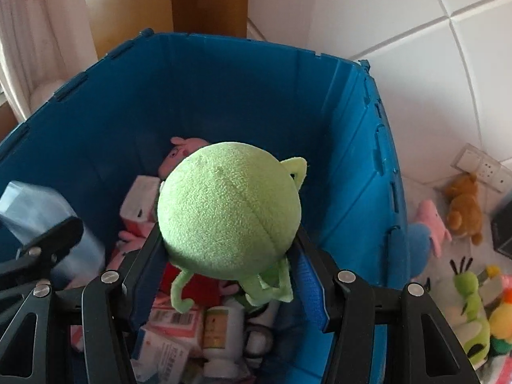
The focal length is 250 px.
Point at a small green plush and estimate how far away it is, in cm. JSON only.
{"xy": [230, 203], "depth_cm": 9.1}
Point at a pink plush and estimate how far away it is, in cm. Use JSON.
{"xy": [429, 216], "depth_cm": 38.8}
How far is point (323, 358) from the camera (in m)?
0.141
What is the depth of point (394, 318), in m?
0.059
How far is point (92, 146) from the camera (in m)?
0.331
